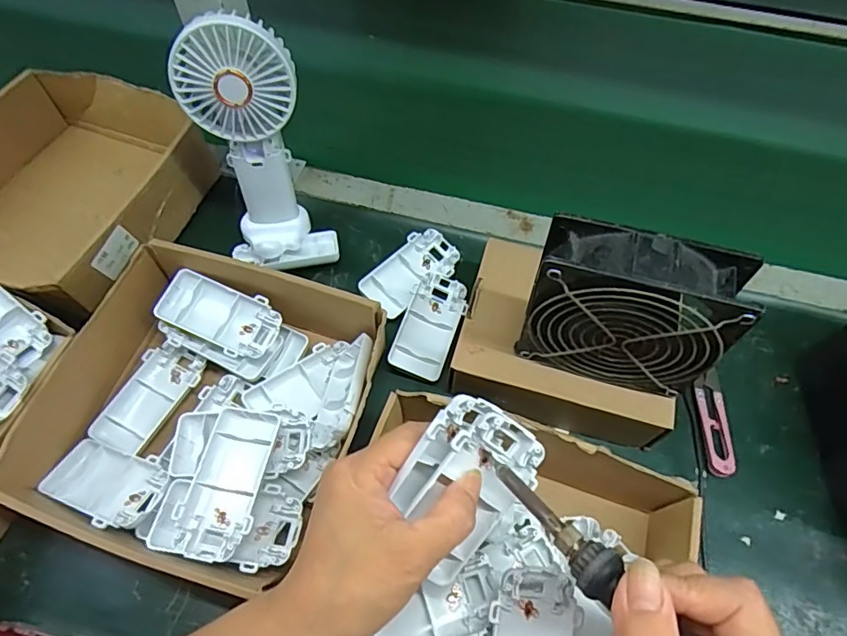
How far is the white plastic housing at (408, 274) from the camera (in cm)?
48.0
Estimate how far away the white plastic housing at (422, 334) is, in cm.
45.2
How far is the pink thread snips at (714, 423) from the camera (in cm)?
42.4
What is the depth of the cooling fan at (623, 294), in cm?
34.3
